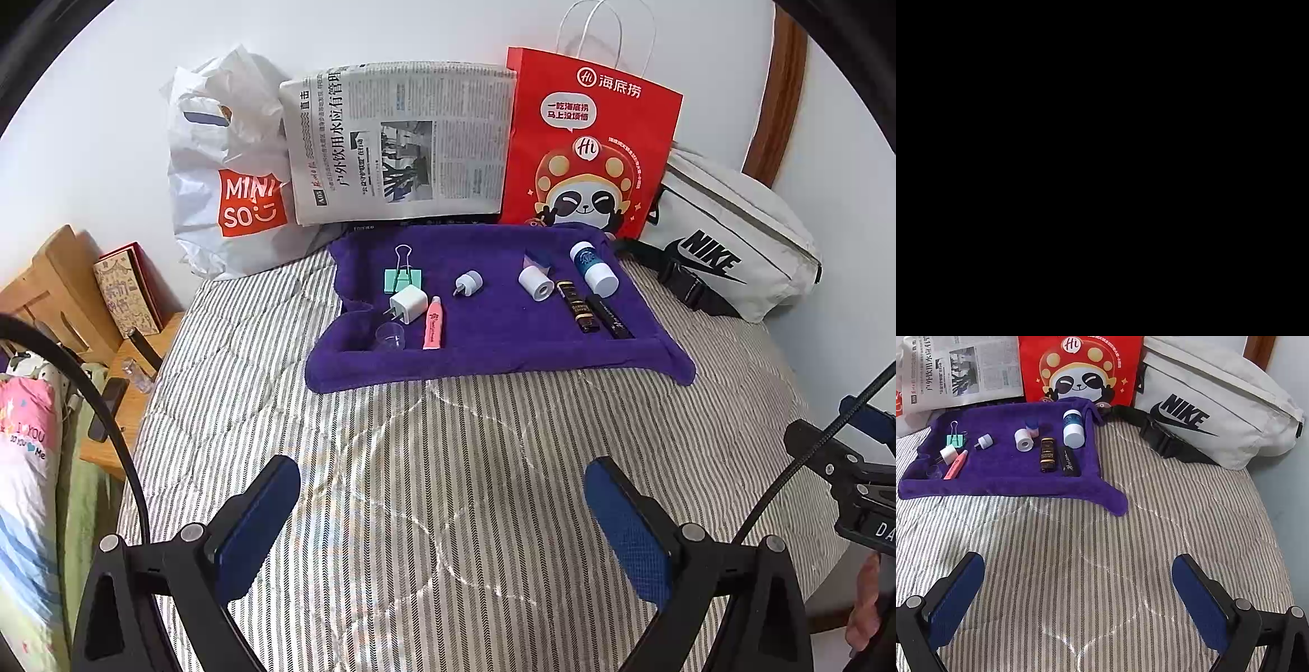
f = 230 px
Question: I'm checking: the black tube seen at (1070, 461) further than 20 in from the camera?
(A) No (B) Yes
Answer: A

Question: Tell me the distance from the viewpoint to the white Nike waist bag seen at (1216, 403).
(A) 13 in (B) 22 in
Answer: A

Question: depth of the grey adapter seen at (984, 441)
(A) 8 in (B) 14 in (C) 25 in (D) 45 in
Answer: B

